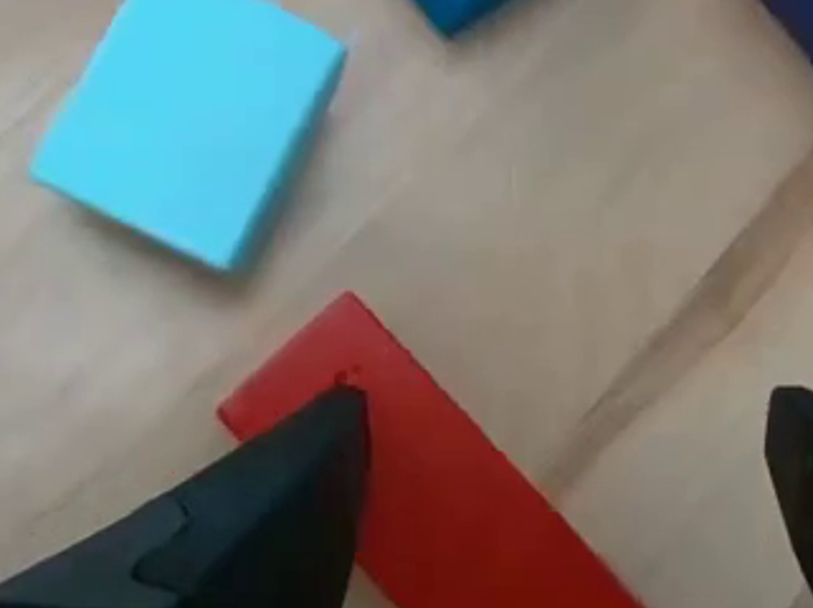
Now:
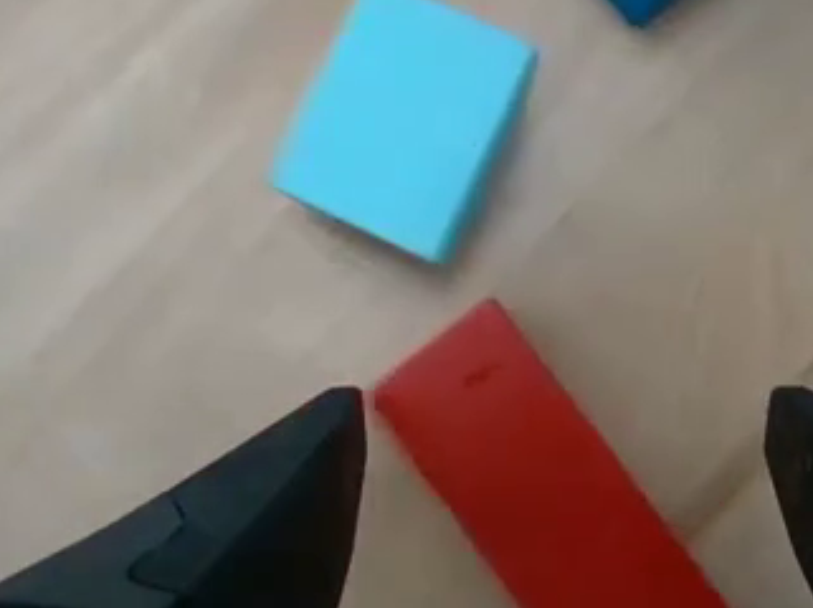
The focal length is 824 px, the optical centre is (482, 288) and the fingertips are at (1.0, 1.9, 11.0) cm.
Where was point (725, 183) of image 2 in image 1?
[531, 199]
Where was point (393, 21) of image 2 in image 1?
[188, 2]
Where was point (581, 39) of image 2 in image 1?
[388, 43]
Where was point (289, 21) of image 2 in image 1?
out of view
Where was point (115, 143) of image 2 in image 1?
out of view
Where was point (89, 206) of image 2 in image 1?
out of view
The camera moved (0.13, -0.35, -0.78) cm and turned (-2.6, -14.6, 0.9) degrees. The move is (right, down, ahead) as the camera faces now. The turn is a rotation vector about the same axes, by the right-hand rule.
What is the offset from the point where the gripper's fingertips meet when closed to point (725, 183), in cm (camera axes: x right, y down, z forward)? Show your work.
Same point in image 1: (531, 199)
Lens distortion: small
With the camera's turn undone = (531, 199) rotated by (2.6, 14.6, -0.9) degrees = (749, 153)
Disparity in y = 153 - 183 = -30 px
Pixels from centre = 153 - 288 = -135 px
Depth = (focal length * move down - pixels from centre * move ahead) / disparity = (824 * (-0.35) - (-135) * (-0.78)) / (-30) = (-288.4 - 105.3) / (-30) = -393.7 / (-30) = 13.1 cm
Right of the camera = (x - centre x) * depth / focal length = (725 - 482) * 13.1 / 824 = 3.9 cm
Down from the camera = (y - centre y) * depth / focal length = (183 - 288) * 13.1 / 824 = -1.7 cm
Offset = (right, down, depth) - fingertips = (3.9, -1.7, 13.1) - (1.0, 1.9, 11.0) = (2.9, -3.6, 2.1) cm
Would closing now pinch that exact spot? no
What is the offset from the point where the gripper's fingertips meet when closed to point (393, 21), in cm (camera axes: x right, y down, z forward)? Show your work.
Same point in image 1: (188, 2)
Lens distortion: small
With the camera's turn undone = (188, 2) rotated by (2.6, 14.6, -0.9) degrees = (402, -21)
Disparity in y = -21 - 21 = -42 px
Pixels from centre = -21 - 288 = -309 px
Depth = (focal length * move down - pixels from centre * move ahead) / disparity = (824 * (-0.35) - (-309) * (-0.78)) / (-42) = (-288.4 - 241.02) / (-42) = -529.42 / (-42) = 12.6 cm
Right of the camera = (x - centre x) * depth / focal length = (393 - 482) * 12.6 / 824 = -1.4 cm
Down from the camera = (y - centre y) * depth / focal length = (21 - 288) * 12.6 / 824 = -4.1 cm
Offset = (right, down, depth) - fingertips = (-1.4, -4.1, 12.6) - (1.0, 1.9, 11.0) = (-2.4, -6.0, 1.6) cm
Would closing now pinch that exact spot? no
